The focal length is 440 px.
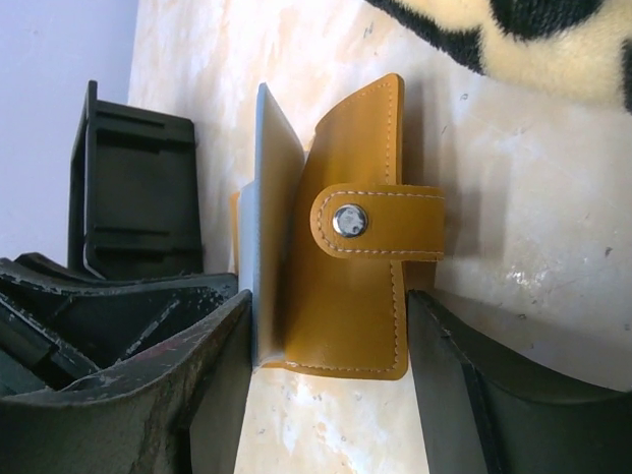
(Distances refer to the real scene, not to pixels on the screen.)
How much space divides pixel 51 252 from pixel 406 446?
66.4 centimetres

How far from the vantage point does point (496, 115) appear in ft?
0.423

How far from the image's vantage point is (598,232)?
10.2 centimetres

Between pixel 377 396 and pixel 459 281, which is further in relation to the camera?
pixel 377 396

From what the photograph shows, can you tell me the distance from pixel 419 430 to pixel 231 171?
21.1 centimetres

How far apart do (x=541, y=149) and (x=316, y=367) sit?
0.095 m

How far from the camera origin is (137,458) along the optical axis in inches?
2.46

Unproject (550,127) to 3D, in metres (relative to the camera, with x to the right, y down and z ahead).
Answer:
(0.063, -0.030, 0.114)

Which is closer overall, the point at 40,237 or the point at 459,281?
the point at 459,281

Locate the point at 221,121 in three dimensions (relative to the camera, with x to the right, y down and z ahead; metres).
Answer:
(-0.068, -0.084, 0.325)

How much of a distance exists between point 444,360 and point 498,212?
5.2 centimetres

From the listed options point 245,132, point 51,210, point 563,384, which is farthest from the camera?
point 51,210

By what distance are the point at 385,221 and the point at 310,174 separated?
5.6 cm

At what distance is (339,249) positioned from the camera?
119 mm

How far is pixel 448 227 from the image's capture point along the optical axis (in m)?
0.142

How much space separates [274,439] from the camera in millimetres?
232

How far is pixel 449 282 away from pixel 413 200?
37mm

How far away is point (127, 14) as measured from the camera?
64.1 centimetres

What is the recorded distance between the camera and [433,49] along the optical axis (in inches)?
6.01

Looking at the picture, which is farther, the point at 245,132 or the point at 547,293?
the point at 245,132

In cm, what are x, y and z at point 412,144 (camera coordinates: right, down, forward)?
(3.5, -3.4, 15.8)

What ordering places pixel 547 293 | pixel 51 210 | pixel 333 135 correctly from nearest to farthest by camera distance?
pixel 547 293
pixel 333 135
pixel 51 210

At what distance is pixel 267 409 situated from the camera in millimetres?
241
